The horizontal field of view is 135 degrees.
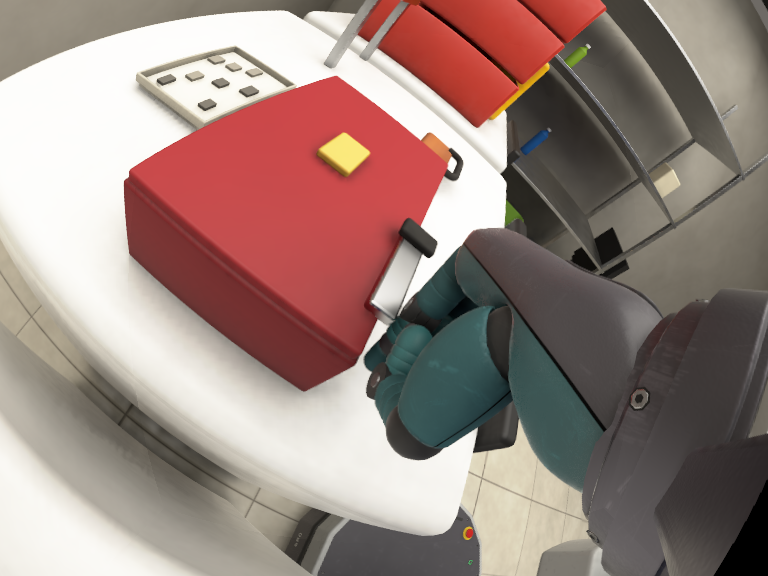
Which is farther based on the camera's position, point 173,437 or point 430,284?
point 173,437

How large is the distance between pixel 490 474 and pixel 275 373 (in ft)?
4.961

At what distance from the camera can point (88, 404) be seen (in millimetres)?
487

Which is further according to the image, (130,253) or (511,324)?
(130,253)

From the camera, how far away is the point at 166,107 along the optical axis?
0.214 meters

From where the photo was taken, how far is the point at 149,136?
0.634 ft

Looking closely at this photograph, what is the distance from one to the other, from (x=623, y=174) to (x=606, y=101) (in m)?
0.580

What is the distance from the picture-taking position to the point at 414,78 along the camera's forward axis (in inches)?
23.99

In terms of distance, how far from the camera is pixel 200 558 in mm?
132

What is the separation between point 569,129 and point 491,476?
2242mm

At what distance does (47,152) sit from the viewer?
13.2cm

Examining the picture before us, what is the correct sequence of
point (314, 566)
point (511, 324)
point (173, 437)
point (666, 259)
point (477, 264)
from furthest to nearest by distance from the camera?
1. point (666, 259)
2. point (173, 437)
3. point (314, 566)
4. point (477, 264)
5. point (511, 324)

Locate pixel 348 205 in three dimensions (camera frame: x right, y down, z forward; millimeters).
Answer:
(-20, -46, 175)

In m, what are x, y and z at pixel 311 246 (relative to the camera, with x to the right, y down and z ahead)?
(-0.034, -0.019, 0.147)

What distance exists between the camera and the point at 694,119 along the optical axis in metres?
1.147

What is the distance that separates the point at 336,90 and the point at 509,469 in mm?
1722

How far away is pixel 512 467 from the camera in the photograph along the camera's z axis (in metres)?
1.407

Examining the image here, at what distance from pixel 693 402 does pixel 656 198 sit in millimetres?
2141

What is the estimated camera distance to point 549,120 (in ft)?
6.161

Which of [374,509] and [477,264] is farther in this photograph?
[374,509]

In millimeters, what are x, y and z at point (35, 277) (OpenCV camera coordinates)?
(-270, -8, 148)

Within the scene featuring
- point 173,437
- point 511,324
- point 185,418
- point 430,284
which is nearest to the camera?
point 511,324

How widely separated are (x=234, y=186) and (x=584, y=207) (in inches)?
106.97
